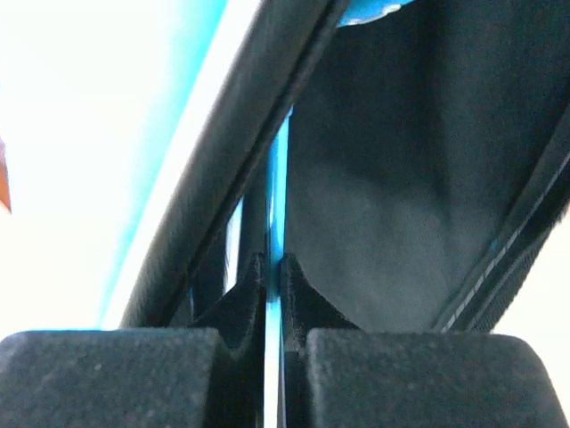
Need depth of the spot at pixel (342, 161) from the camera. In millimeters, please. 196 millimeters.
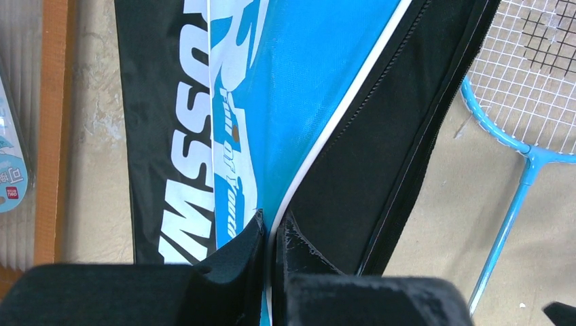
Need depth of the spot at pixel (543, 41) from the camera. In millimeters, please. 233 millimeters.
